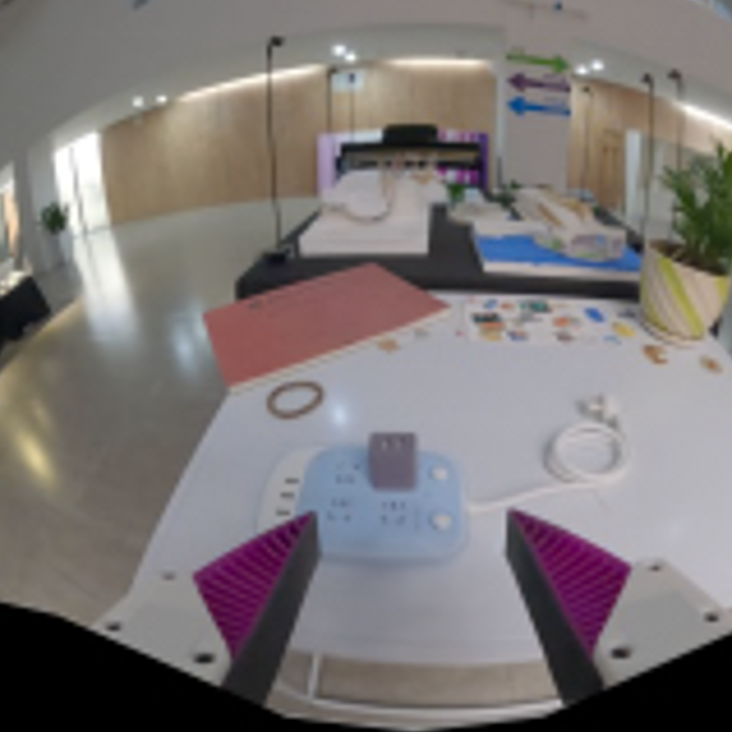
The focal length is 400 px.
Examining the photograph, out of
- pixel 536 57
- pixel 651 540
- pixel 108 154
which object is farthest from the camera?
pixel 108 154

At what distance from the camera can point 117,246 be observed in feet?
15.37

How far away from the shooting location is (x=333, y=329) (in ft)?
2.07

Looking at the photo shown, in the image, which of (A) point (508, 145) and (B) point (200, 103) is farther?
(B) point (200, 103)

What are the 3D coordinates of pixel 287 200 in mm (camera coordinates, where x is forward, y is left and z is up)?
(5325, 1162, 2339)

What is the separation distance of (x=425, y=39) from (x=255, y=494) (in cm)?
458.7

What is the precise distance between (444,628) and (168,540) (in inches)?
10.43

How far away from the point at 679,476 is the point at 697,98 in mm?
5682

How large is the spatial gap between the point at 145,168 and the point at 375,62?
3869mm

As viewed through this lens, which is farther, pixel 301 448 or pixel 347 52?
pixel 347 52

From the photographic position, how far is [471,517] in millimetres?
339

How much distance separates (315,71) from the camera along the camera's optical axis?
14.204ft

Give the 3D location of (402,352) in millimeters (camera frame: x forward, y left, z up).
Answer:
(580, -53, 20)

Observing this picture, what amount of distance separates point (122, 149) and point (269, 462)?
7.08m

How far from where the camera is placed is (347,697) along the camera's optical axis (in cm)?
77.0

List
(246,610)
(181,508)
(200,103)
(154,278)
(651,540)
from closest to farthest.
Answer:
(246,610) < (651,540) < (181,508) < (154,278) < (200,103)

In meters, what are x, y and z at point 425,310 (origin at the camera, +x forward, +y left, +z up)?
(0.656, -0.097, 0.092)

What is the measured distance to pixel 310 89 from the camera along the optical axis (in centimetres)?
448.6

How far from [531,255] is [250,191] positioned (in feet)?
17.82

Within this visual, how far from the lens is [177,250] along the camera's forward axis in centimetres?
397.2

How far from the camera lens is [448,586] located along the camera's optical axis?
28.4 centimetres

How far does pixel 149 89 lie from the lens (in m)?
3.66

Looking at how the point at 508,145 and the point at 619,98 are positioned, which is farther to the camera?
the point at 619,98
